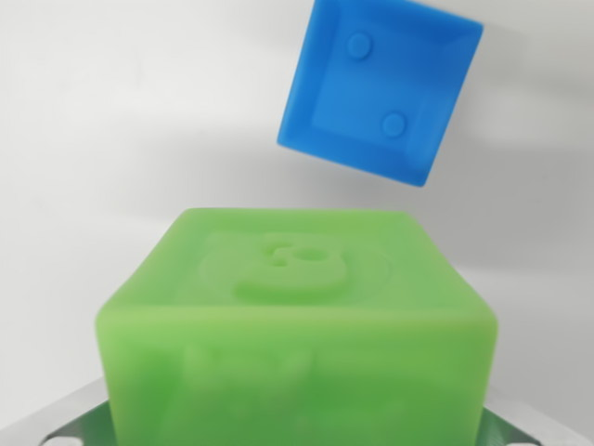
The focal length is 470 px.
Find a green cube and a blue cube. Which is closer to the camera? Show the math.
Green cube: pixel (266, 327), depth ≈ 7.0 cm
Blue cube: pixel (384, 64), depth ≈ 15.1 cm
Depths: 7.0 < 15.1
Closer to the camera: green cube
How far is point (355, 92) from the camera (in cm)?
15.4
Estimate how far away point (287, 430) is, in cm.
7.7
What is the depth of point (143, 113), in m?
0.204
